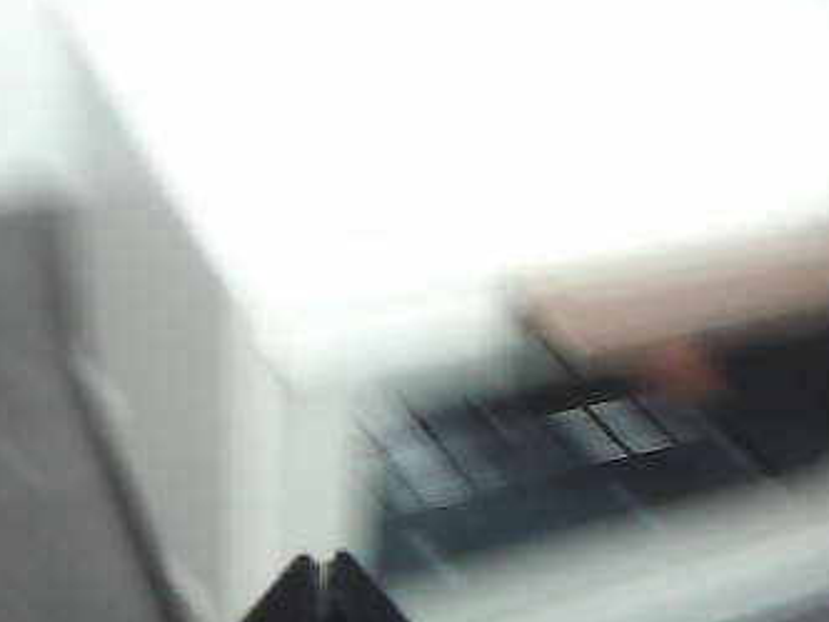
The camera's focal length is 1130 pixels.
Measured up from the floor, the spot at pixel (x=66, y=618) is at 0.0 centimetres.
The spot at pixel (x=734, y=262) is 19.3 centimetres above the floor.
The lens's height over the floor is 35.6 centimetres.
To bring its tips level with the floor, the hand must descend 26.6 centimetres.
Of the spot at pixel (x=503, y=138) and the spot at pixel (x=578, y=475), the spot at pixel (x=578, y=475) is lower.
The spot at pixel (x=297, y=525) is 11.7 centimetres above the floor.
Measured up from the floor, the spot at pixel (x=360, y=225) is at 20.4 centimetres.
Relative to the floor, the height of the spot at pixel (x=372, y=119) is 20.5 centimetres.
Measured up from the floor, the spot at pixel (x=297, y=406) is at 16.2 centimetres.
